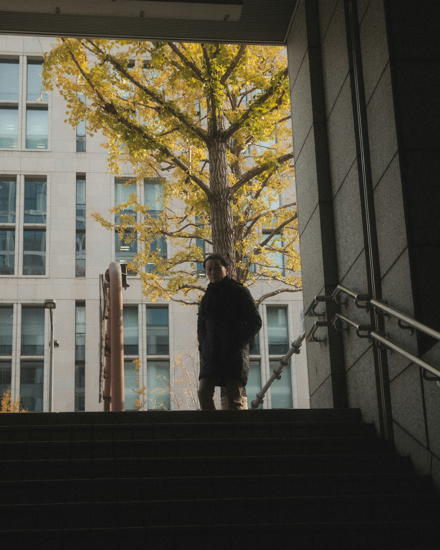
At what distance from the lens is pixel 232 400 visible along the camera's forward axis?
264 inches

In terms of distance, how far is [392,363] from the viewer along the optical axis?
5664mm

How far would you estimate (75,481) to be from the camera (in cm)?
420

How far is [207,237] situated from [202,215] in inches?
112

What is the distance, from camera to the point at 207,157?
22469 millimetres

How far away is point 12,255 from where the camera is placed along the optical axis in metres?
27.4

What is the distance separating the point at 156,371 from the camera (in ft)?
86.0

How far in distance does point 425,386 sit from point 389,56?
277 cm

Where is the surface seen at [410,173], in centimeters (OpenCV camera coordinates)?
(151, -81, 544)

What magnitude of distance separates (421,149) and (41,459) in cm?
373

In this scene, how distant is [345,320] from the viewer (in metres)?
6.40

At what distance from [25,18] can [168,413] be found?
589 centimetres

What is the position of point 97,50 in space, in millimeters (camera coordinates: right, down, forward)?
(-2114, -3870, 11812)

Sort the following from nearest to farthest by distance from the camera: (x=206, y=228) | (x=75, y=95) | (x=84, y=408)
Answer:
(x=75, y=95) < (x=206, y=228) < (x=84, y=408)

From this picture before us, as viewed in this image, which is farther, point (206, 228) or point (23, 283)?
point (23, 283)

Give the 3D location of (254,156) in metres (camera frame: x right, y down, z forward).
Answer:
(0.68, -2.36, 13.62)

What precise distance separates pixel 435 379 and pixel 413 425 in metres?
0.68

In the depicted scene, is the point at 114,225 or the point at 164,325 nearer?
the point at 114,225

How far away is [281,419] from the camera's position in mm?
5848

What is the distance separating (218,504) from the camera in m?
4.02

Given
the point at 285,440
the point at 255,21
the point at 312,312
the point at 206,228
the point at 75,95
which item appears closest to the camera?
the point at 285,440

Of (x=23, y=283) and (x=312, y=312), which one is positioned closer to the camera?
(x=312, y=312)

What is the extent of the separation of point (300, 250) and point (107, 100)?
5.24 m
